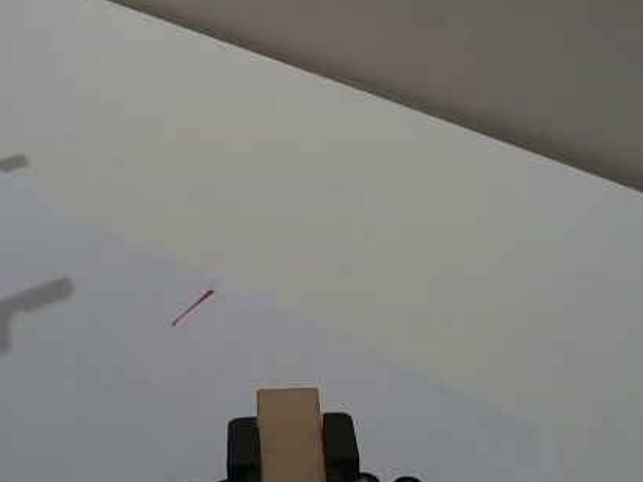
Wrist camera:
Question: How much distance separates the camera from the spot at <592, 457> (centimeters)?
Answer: 20.2 cm

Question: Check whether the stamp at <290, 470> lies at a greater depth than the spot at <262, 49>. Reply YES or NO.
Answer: NO

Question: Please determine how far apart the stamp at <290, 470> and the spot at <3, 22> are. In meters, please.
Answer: 0.311 m

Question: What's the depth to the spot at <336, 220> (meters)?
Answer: 0.260 m

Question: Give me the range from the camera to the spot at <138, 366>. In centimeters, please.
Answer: 21.2 cm

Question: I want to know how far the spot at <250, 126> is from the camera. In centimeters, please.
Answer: 29.5 cm

